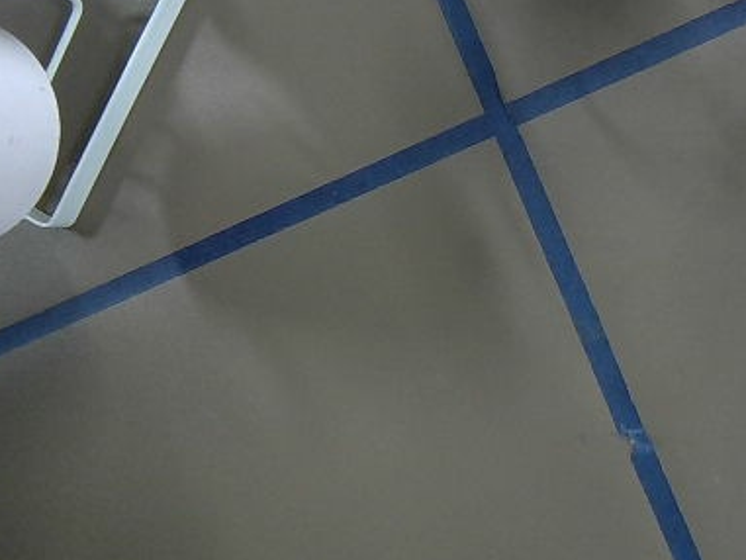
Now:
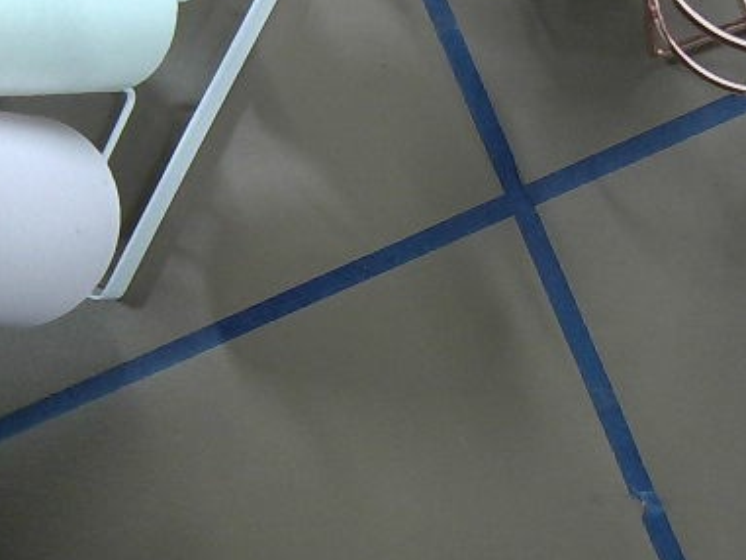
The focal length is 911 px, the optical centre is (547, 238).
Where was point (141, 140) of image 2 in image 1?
[91, 55]
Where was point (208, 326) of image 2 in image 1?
[166, 256]
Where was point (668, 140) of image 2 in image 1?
[661, 54]
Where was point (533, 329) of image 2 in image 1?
[515, 259]
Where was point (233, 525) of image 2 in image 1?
[197, 467]
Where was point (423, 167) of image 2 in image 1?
[397, 84]
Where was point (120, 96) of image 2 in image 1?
[65, 4]
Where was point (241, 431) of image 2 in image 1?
[204, 368]
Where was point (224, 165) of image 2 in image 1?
[180, 82]
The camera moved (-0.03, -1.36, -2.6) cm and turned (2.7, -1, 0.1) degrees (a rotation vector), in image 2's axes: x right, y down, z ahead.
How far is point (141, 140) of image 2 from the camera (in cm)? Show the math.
Same point in image 1: (91, 55)
Lens distortion: small
Corrected for the turn = (91, 55) rotated by (-2.7, 1, -0.1) degrees = (114, 101)
Disparity in y = 101 − 140 = -39 px
Pixels from centre = 101 − 238 = -137 px
Depth = (focal length × move down − pixels from centre × move ahead) / disparity = (911 × (-1.36) − (-137) × (-2.6)) / (-39) = (-1238.96 − 356.2) / (-39) = -1595.16 / (-39) = 40.9 cm
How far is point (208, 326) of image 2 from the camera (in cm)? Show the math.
Same point in image 1: (166, 256)
Lens distortion: small
Corrected for the turn = (166, 256) rotated by (-2.7, 1, -0.1) degrees = (184, 299)
Disparity in y = 299 − 326 = -27 px
Pixels from centre = 299 − 238 = 61 px
Depth = (focal length × move down − pixels from centre × move ahead) / disparity = (911 × (-1.36) − 61 × (-2.6)) / (-27) = (-1238.96 − (-158.6)) / (-27) = -1080.36 / (-27) = 40.0 cm
